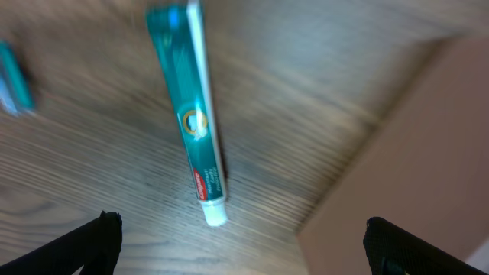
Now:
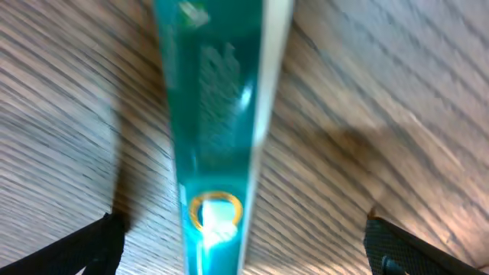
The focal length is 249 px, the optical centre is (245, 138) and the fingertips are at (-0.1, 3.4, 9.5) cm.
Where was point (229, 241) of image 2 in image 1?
[204, 136]
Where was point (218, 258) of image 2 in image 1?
[202, 148]
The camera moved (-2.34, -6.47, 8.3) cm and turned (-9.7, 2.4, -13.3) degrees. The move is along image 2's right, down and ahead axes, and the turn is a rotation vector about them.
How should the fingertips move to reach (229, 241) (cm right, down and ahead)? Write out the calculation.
In image 1: (204, 136)
Lens distortion: small
Without the rotation = (204, 136) rotated by (9.7, -2.4, 13.3) degrees = (199, 83)
Parallax in y = 83 - 241 = -158 px
Pixels from centre = 83 - 138 = -55 px
Depth = (focal length * move down - pixels from centre * move ahead) / parallax = (249 * (-6.47) - (-55) * 8.3) / (-158) = (-1611.03 - (-456.5)) / (-158) = -1154.53 / (-158) = 7.3 cm
Right of the camera = (x - centre x) * depth / focal length = (229 - 245) * 7.3 / 249 = -0.5 cm
Down from the camera = (y - centre y) * depth / focal length = (241 - 138) * 7.3 / 249 = 3.0 cm
Offset = (right, down, depth) - fingertips = (-0.5, 3.0, 7.3) - (-0.1, 3.4, 9.5) = (-0.4, -0.4, -2.2) cm
Between the fingers? maybe
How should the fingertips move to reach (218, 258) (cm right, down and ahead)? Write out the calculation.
In image 1: (202, 148)
Lens distortion: small
Without the rotation = (202, 148) rotated by (9.7, -2.4, 13.3) degrees = (194, 94)
Parallax in y = 94 - 258 = -164 px
Pixels from centre = 94 - 138 = -44 px
Depth = (focal length * move down - pixels from centre * move ahead) / parallax = (249 * (-6.47) - (-44) * 8.3) / (-164) = (-1611.03 - (-365.2)) / (-164) = -1245.83 / (-164) = 7.6 cm
Right of the camera = (x - centre x) * depth / focal length = (218 - 245) * 7.6 / 249 = -0.8 cm
Down from the camera = (y - centre y) * depth / focal length = (258 - 138) * 7.6 / 249 = 3.7 cm
Offset = (right, down, depth) - fingertips = (-0.8, 3.7, 7.6) - (-0.1, 3.4, 9.5) = (-0.7, 0.3, -1.9) cm
Between the fingers? yes
